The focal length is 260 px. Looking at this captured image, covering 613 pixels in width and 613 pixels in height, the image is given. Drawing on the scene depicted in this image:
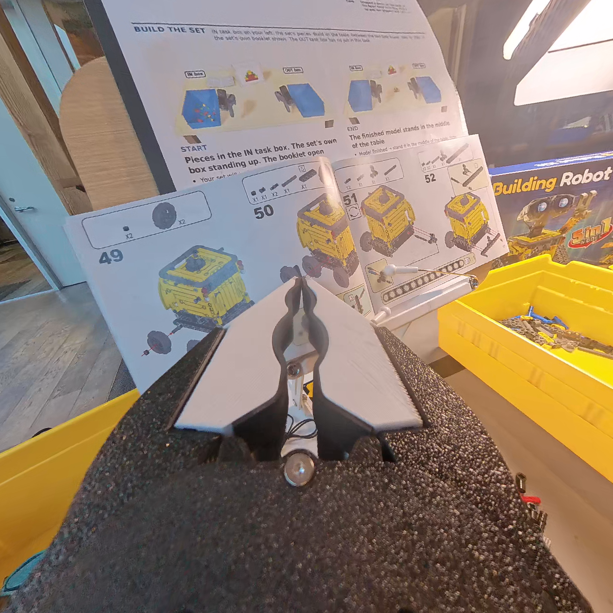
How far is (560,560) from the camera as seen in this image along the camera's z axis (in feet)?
0.643

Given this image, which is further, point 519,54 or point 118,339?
point 519,54

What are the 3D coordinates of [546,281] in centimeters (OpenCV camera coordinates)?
(38.0, -3.9, 40.8)

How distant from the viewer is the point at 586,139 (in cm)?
39.6

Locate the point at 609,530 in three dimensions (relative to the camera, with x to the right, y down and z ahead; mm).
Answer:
(242, 179, 206)

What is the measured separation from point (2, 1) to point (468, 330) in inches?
161.11

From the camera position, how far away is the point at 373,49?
0.225m

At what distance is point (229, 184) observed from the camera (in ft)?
0.545

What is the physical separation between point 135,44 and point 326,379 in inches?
9.11

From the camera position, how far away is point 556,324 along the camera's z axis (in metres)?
0.398

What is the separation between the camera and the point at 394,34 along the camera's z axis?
0.236m

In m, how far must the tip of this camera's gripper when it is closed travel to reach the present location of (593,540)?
0.305

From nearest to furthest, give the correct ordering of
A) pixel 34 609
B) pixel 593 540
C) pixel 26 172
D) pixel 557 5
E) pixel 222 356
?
1. pixel 34 609
2. pixel 222 356
3. pixel 593 540
4. pixel 557 5
5. pixel 26 172

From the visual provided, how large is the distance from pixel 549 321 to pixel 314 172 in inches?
17.66

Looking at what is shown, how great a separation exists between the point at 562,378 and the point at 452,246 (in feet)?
0.512

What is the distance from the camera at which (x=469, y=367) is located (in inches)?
13.97

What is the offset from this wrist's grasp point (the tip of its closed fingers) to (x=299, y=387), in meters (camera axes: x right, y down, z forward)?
(-0.007, 0.101, 0.121)

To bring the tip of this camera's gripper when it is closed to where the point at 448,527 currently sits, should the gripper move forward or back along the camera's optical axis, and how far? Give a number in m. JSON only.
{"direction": "back", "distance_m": 0.108}

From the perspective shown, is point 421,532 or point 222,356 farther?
point 222,356

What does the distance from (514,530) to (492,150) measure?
0.544m

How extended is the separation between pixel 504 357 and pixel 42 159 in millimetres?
2510

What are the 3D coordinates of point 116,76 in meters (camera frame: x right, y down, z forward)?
(-0.115, -0.140, 0.156)

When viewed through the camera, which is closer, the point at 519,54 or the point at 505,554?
the point at 505,554

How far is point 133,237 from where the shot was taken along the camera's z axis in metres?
0.154

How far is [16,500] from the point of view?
0.239m

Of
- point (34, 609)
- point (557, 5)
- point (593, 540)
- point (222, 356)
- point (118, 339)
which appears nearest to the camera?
point (34, 609)

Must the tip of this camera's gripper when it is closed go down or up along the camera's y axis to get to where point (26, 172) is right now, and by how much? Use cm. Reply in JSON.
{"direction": "up", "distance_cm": 132.3}
